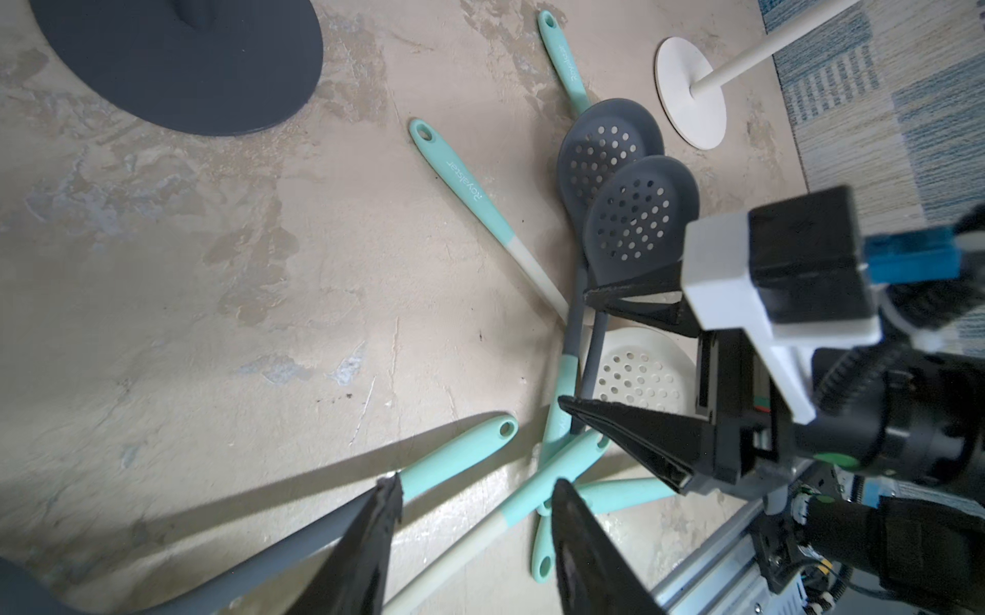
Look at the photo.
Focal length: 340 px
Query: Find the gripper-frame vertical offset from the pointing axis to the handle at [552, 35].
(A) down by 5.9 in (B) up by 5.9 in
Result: (B) up by 5.9 in
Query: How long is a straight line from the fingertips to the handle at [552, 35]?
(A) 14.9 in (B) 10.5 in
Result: (A) 14.9 in
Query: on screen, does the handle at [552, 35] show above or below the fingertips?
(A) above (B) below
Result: (A) above
